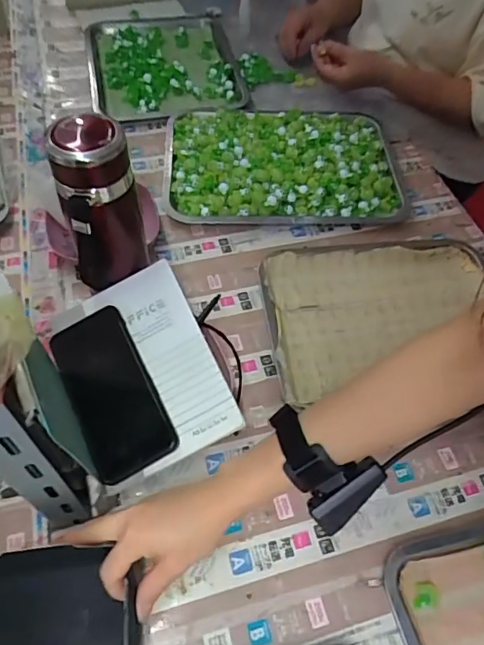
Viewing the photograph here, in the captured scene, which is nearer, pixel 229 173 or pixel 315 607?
pixel 315 607

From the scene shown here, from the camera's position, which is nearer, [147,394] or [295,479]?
[295,479]

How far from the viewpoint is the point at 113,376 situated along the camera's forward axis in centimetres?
47.9

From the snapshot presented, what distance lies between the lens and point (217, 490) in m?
0.383

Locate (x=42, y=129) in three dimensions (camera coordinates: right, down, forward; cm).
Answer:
(-33.2, -32.2, 81.2)

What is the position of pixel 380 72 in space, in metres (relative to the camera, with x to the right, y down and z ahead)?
(0.245, -0.442, 0.860)

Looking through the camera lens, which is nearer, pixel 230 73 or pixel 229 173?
pixel 229 173

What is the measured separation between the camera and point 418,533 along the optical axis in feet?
1.607

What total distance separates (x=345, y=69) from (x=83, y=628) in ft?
2.916

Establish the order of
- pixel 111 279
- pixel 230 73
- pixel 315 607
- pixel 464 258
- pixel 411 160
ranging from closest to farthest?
pixel 315 607
pixel 111 279
pixel 464 258
pixel 411 160
pixel 230 73

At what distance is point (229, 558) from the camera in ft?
1.532

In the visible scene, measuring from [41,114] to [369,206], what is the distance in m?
0.577

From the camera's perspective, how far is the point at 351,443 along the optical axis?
372 mm

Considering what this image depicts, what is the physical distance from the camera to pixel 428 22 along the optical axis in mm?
817

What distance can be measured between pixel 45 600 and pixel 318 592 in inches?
9.60

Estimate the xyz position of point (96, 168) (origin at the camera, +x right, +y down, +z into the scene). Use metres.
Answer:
(-0.124, -0.130, 0.413)

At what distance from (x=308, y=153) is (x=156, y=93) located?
0.330 m

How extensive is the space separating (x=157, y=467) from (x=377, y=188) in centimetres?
51.7

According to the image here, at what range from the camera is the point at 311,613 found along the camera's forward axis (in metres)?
0.446

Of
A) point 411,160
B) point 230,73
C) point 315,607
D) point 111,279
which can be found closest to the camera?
point 315,607

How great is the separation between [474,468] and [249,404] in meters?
0.255

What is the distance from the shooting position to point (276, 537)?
1.575ft

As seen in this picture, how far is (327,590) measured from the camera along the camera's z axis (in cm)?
45.9
